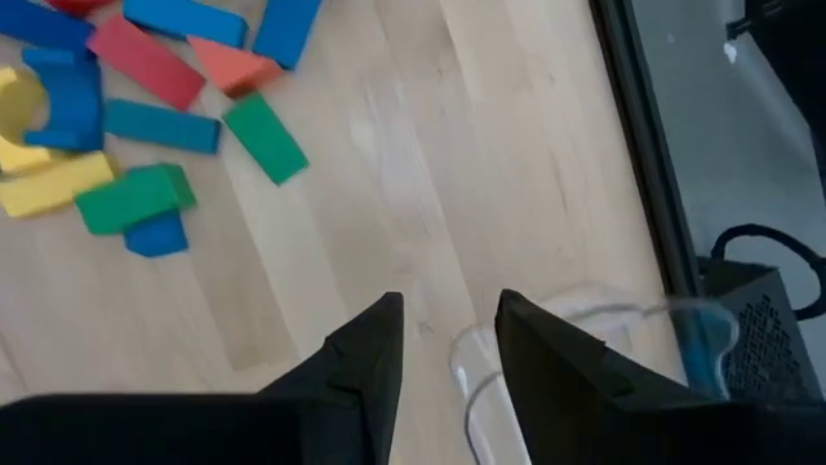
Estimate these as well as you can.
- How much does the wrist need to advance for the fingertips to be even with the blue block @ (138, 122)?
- 193 mm.
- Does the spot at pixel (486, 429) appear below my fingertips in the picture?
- Yes.
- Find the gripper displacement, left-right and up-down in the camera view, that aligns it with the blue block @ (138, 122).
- Left by 199 mm, then up by 28 mm.
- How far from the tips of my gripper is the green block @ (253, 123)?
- 233 mm.
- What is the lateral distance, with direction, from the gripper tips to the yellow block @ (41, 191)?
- Left by 261 mm.
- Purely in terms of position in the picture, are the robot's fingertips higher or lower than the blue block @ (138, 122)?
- Lower.
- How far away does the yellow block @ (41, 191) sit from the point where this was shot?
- 275 mm.
